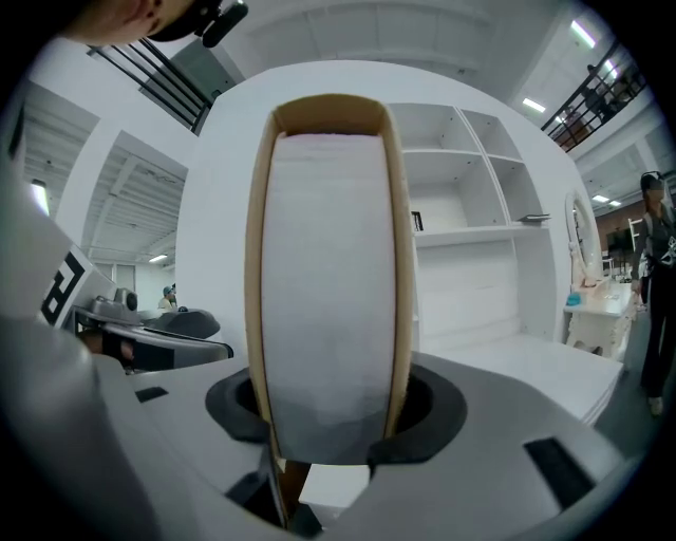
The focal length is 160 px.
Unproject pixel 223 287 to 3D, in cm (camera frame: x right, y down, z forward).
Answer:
(-70.7, 12.2, 85.8)

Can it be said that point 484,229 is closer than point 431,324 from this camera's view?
Yes

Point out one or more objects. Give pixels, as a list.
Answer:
- book [329, 264]

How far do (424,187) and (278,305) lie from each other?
0.886m

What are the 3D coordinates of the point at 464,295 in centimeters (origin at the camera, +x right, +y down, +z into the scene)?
(59.9, 12.9, 63.9)

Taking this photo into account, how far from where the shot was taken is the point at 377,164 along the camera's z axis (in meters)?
0.061

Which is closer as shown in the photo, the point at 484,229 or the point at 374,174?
the point at 374,174

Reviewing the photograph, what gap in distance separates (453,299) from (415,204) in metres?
0.490

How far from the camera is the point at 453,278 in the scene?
65.5 cm

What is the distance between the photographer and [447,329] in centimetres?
64.7

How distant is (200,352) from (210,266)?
1083mm

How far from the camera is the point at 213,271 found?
88.3 cm

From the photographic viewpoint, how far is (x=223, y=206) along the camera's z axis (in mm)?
903

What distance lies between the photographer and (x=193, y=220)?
963 mm

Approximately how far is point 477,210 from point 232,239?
1.295 m

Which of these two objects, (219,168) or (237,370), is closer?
(237,370)

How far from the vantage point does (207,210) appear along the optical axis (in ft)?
3.066

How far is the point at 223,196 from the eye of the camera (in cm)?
91.1
